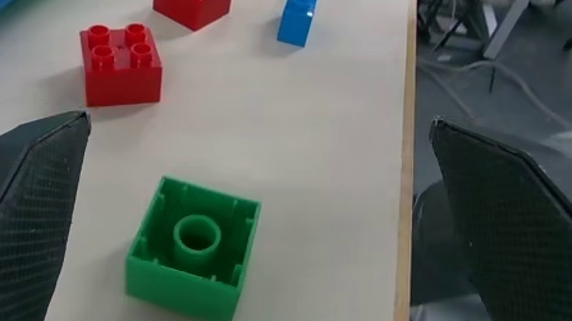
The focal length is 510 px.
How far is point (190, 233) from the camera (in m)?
0.151
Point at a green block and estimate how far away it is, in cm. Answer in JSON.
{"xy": [187, 260], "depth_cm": 14.3}
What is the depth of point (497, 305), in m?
0.078
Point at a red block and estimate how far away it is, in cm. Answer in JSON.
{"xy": [122, 59], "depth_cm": 21.4}
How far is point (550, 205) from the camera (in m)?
0.067
